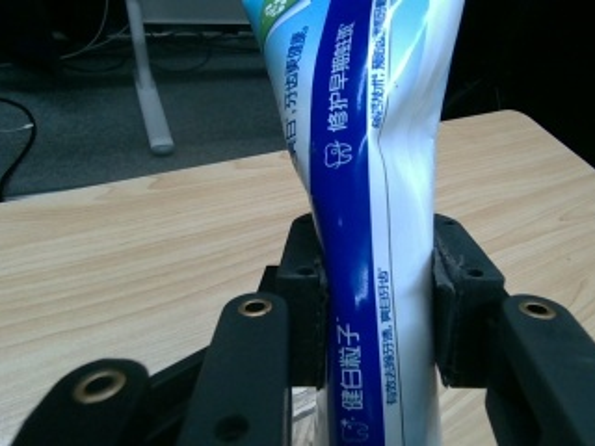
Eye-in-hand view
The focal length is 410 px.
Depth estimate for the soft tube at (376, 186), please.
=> From the lens, the soft tube at (376, 186) is about 0.078 meters away.
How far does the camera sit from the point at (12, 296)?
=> From the viewpoint of this photo, the point at (12, 296) is 0.269 meters away.
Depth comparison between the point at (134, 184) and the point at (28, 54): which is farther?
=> Comparing the point at (134, 184) with the point at (28, 54), the object at greater depth is the point at (28, 54).
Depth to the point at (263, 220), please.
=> The range from the camera to the point at (263, 220) is 0.333 meters.
